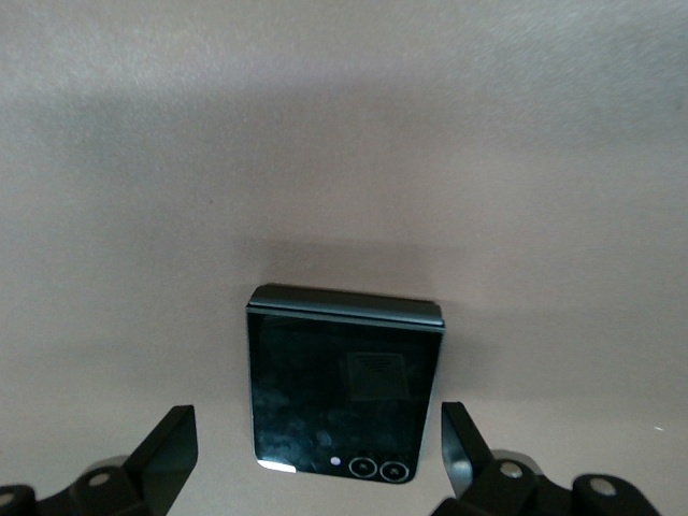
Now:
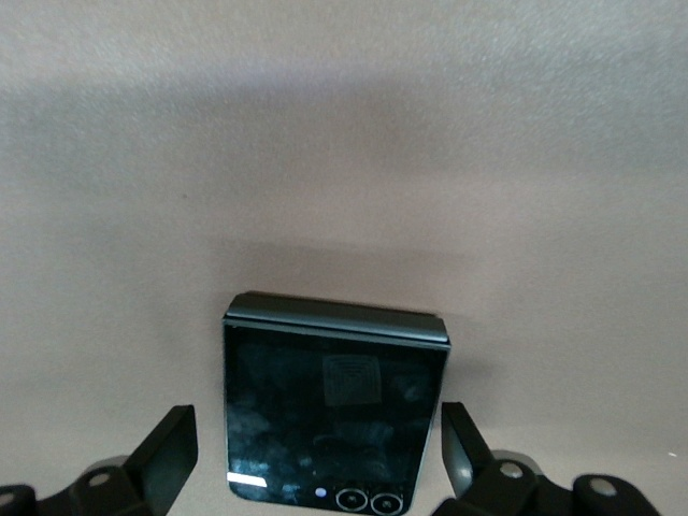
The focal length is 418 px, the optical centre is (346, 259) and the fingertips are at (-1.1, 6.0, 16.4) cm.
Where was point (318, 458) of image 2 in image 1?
[333, 430]
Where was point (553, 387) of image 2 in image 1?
[543, 366]
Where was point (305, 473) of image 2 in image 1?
[322, 444]
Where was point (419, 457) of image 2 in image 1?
[421, 429]
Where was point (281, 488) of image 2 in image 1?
[300, 457]
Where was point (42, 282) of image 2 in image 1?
[93, 278]
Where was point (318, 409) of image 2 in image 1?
[331, 386]
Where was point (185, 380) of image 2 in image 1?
[215, 362]
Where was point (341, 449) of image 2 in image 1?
[352, 422]
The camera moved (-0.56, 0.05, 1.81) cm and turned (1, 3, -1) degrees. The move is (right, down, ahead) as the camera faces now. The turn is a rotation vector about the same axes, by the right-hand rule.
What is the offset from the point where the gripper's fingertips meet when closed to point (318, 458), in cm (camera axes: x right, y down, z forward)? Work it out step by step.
Match in image 1: (333, 430)
Lens distortion: small, but the point shifts too little to triangulate reliably
Depth ≈ 14.8 cm
Right of the camera = (x − centre x) × depth / focal length = (318 − 346) × 14.8 / 418 = -1.0 cm
Down from the camera = (y − centre y) × depth / focal length = (458 − 259) × 14.8 / 418 = 7.0 cm
From the fingertips = (right, down, depth) − fingertips = (-1.0, 7.0, 14.8) − (-1.1, 6.0, 16.4) = (0.1, 1.0, -1.6) cm
Is that point where the fingertips would close? yes
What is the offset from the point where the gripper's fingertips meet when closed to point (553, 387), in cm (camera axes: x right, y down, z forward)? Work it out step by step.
Match in image 1: (543, 366)
Lens distortion: small
Without the rotation = (543, 366) rotated by (-1, -3, 1) degrees = (516, 374)
Parallax in x = 516 − 553 = -37 px
Pixels from centre = 516 − 346 = 170 px
Depth = (focal length × move right − pixels from centre × move ahead) / parallax = (418 × (-0.56) − 170 × 1.81) / (-37) = (-234.08 − 307.7) / (-37) = -541.78 / (-37) = 14.6 cm
Right of the camera = (x − centre x) × depth / focal length = (553 − 346) × 14.6 / 418 = 7.2 cm
Down from the camera = (y − centre y) × depth / focal length = (387 − 259) × 14.6 / 418 = 4.5 cm
From the fingertips = (right, down, depth) − fingertips = (7.2, 4.5, 14.6) − (-1.1, 6.0, 16.4) = (8.3, -1.5, -1.8) cm
Is that point where the fingertips would close? no
